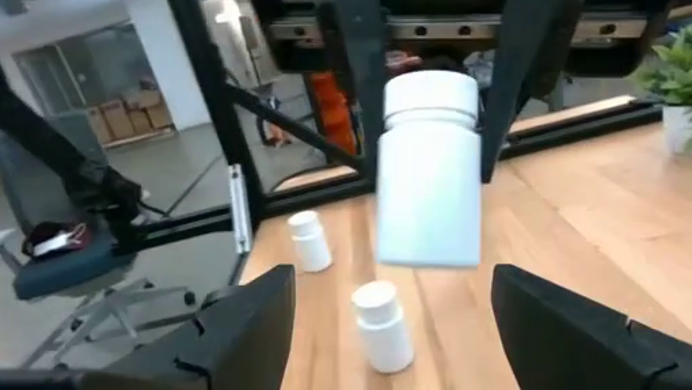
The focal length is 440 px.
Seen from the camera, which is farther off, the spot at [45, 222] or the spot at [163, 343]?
The spot at [45, 222] lies farther out.

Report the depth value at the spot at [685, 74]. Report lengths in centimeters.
Somewhere near 52.9cm.

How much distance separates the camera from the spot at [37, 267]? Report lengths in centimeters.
Roughly 184.6cm from the viewpoint.

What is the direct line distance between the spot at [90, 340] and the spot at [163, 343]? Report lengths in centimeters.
About 249.0cm.

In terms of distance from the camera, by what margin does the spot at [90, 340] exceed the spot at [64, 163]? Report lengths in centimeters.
Estimated 145.7cm.

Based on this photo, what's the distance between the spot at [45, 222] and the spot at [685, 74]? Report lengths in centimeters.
Roughly 232.4cm.

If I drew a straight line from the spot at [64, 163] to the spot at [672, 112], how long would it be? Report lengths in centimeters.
Looks like 85.8cm.

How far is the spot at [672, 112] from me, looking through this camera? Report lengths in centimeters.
Somewhere near 56.3cm.

